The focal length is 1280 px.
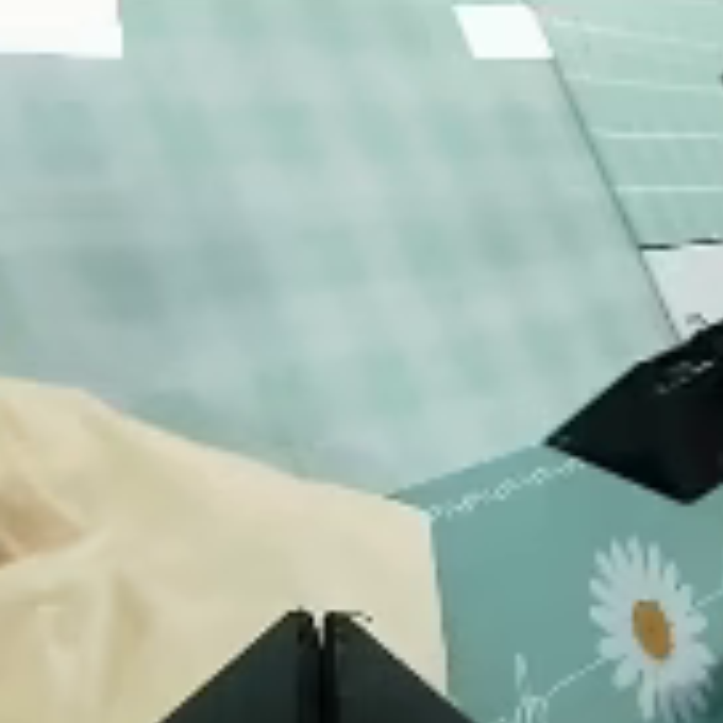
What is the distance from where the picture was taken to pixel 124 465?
0.52m

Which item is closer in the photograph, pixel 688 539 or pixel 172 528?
pixel 172 528

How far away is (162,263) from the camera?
61.9 cm

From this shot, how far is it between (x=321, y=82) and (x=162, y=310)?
0.22m

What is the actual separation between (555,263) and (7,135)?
0.40 m

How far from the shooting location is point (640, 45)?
106.2 centimetres

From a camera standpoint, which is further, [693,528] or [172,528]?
[693,528]

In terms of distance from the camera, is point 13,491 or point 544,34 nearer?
point 13,491

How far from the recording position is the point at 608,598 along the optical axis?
0.77 metres

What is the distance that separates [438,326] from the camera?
0.75 meters

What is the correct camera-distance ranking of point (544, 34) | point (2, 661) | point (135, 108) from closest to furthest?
point (2, 661), point (135, 108), point (544, 34)

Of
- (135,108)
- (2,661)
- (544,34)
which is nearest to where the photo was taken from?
(2,661)

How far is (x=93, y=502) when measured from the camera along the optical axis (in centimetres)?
50.2

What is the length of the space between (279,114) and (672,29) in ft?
1.72

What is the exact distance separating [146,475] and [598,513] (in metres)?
0.36

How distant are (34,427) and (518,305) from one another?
1.276 feet

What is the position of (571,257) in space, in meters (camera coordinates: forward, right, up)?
(0.876, 0.142, 0.070)

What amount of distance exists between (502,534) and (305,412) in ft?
0.49

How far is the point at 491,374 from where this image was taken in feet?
2.51

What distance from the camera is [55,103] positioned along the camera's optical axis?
2.005 ft

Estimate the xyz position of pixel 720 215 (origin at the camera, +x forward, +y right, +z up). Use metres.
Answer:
(1.057, 0.292, 0.118)

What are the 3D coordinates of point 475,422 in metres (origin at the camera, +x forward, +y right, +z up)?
(0.739, 0.066, -0.035)

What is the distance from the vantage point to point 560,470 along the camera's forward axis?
78.1cm
